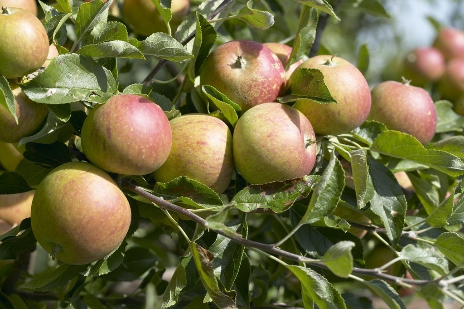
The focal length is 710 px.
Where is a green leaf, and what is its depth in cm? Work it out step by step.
Location: (71, 81)
Edges: (21, 85), (114, 79)
Apparent size = √((114 − 21)² + (85 − 79)²) = 93 px
Real size ≈ 7.0 cm
Depth = focal length × real size ÷ apparent size = 710 × 7.0 ÷ 93 = 53.4 cm
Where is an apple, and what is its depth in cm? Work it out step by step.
Location: (79, 213)
Edges: (62, 165), (95, 259)
Apparent size = √((95 − 62)² + (259 − 165)²) = 100 px
Real size ≈ 7.4 cm
Depth = focal length × real size ÷ apparent size = 710 × 7.4 ÷ 100 = 52.5 cm
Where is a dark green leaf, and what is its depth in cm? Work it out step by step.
Location: (274, 194)
Edges: (236, 204), (316, 181)
Apparent size = √((316 − 236)² + (204 − 181)²) = 83 px
Real size ≈ 6.4 cm
Depth = focal length × real size ÷ apparent size = 710 × 6.4 ÷ 83 = 54.7 cm
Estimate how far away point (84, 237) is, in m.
0.517
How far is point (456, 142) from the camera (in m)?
0.697
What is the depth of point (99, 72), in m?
0.550
